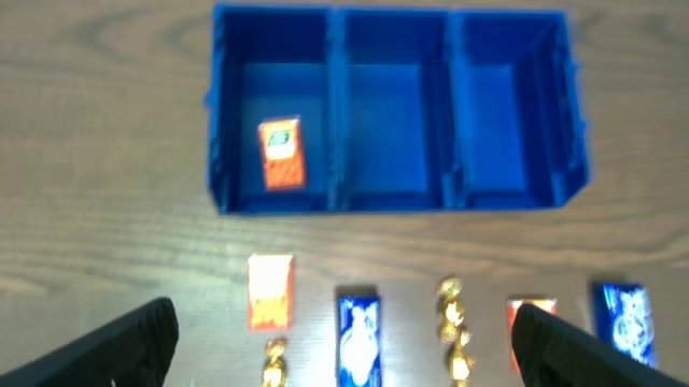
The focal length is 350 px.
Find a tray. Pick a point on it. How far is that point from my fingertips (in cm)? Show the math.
Where the fingertips would meet: at (337, 323), depth ≈ 9.6 cm
Tray: at (429, 91), depth ≈ 33.8 cm
Ahead = object depth − fingertip depth = 33.8 − 9.6 = 24.2 cm
Right of the fingertips ≈ 8.9 cm
Down from the fingertips ≈ -13.6 cm
Distance = √(ahead² + right² + down²) = √(24.2² + 8.9² + (-13.6)²) = 29.2 cm
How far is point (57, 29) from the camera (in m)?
0.35
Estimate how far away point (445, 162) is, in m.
0.30
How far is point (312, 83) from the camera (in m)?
0.35
